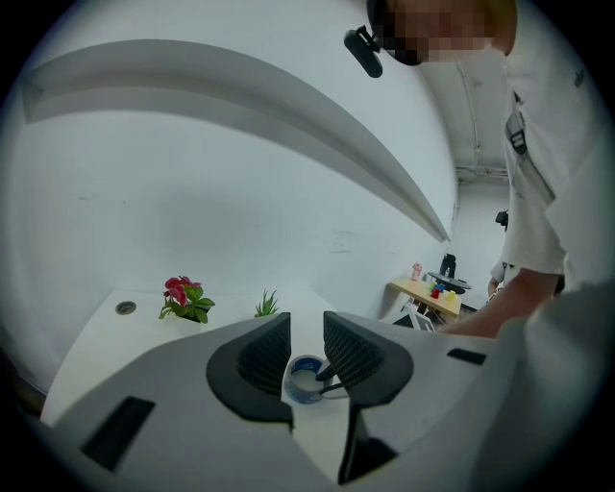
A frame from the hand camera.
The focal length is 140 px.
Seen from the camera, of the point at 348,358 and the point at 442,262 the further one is the point at 442,262.
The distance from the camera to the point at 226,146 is 34.9 cm.
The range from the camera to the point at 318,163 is 52.6 cm.
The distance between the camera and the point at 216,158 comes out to 34.6 cm.
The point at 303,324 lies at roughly 43.3 cm from the camera.
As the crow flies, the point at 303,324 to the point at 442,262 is 371.1 cm.
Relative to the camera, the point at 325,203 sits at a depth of 59.5 cm.
